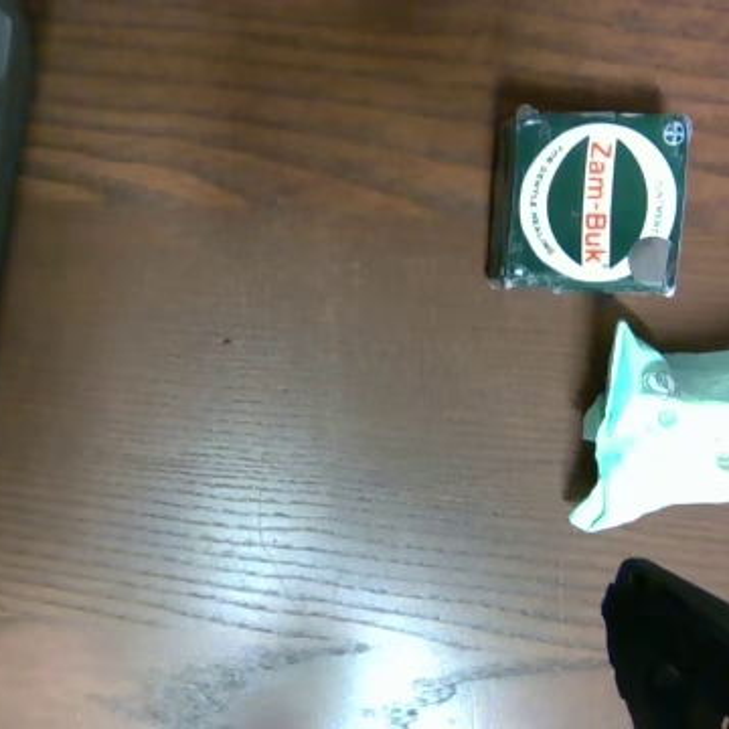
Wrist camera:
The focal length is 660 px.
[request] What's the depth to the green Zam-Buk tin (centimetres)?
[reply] roughly 23.2 cm
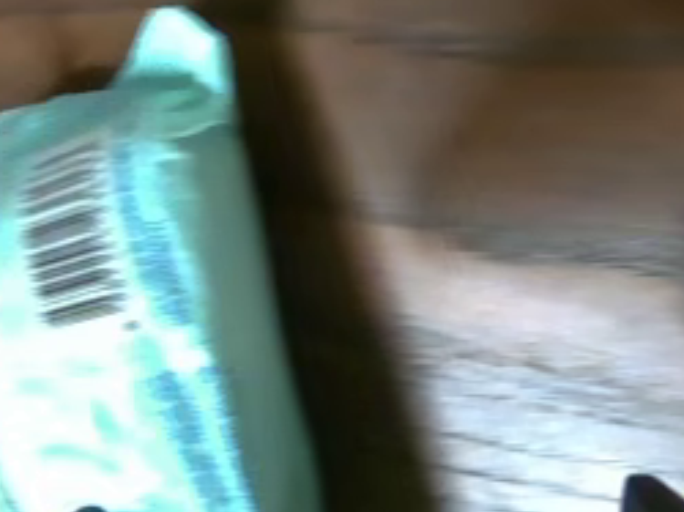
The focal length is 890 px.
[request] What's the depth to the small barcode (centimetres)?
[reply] roughly 11.0 cm
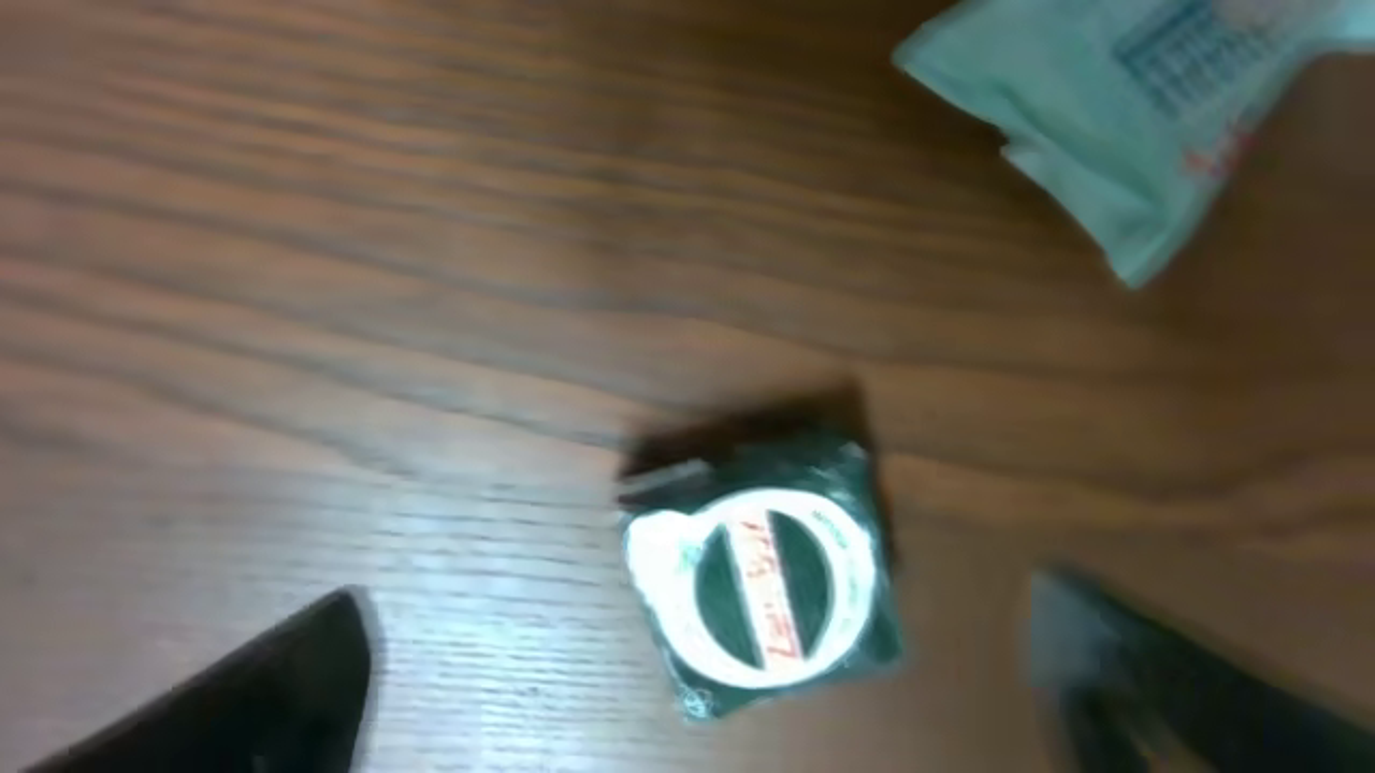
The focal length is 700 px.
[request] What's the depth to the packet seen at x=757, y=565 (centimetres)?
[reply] roughly 17.4 cm
